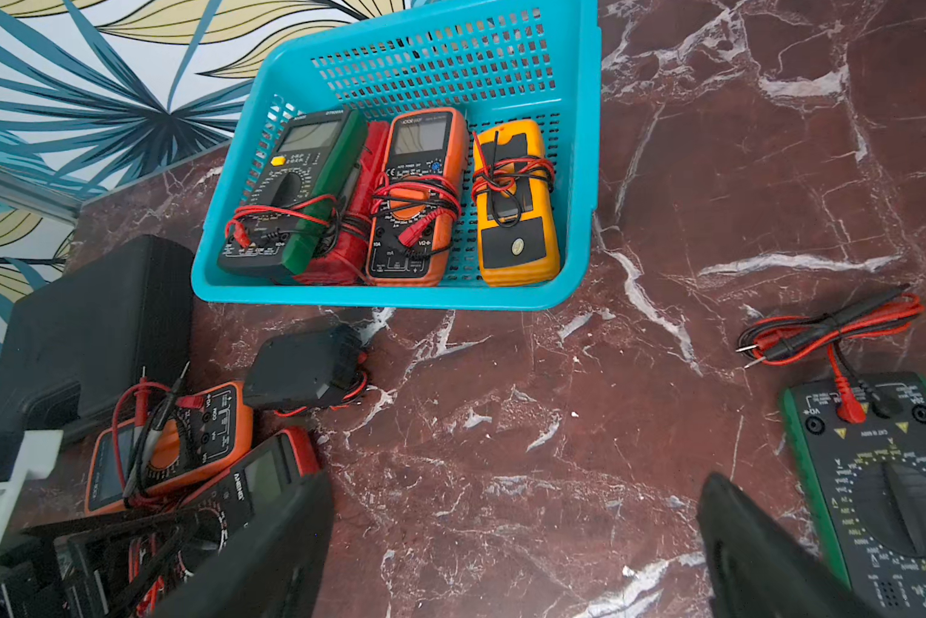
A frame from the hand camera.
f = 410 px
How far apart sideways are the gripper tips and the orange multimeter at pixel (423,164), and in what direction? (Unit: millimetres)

Estimate: 86 millimetres left.

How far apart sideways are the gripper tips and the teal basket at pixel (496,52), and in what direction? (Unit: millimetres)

Estimate: 15 millimetres left.

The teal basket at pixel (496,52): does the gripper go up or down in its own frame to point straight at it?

Move the gripper up.

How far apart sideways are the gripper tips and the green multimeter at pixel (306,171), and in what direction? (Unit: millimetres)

Estimate: 187 millimetres left.

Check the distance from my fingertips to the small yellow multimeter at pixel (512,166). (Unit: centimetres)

Close to 30.0 centimetres.

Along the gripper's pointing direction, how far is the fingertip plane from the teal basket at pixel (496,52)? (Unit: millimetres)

Still 373 millimetres.

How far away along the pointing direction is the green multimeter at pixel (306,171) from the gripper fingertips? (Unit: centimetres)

Something like 30.3 centimetres.

